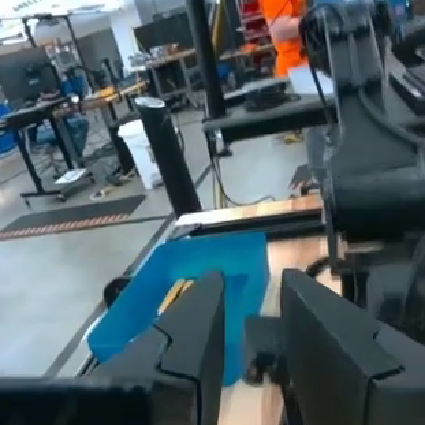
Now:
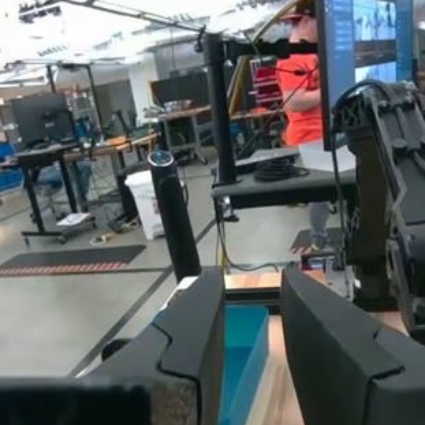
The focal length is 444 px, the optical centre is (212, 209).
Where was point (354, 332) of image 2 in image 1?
on the gripper
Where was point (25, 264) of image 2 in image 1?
[28, 225]
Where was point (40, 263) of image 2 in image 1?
[43, 222]
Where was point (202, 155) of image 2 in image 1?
[195, 100]
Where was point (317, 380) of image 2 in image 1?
on the gripper
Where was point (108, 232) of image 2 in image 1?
[107, 186]
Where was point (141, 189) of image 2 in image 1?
[135, 139]
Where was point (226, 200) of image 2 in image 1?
[217, 134]
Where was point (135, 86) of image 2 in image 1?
[119, 34]
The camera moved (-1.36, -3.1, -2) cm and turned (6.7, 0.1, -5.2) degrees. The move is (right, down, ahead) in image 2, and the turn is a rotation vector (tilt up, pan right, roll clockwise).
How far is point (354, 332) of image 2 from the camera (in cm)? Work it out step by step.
In image 1: it moves with the camera, so can't triangulate
Estimated depth ≈ 7.2 cm
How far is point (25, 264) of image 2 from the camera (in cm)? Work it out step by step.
In image 1: (28, 225)
Lens distortion: small
Corrected for the turn = (28, 225) rotated by (-6.7, -0.1, 5.2) degrees = (22, 260)
Shift in y = 260 - 264 = -4 px, too small to triangulate
Estimated depth ≈ 405.5 cm
